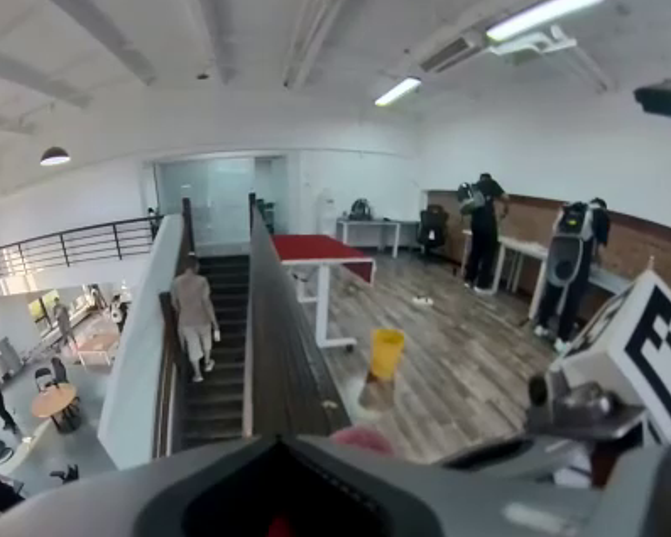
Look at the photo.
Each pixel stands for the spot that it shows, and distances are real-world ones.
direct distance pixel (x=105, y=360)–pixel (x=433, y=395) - 622 cm
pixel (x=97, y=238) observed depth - 345 cm
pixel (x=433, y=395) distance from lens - 132 cm
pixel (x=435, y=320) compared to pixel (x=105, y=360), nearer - pixel (x=435, y=320)
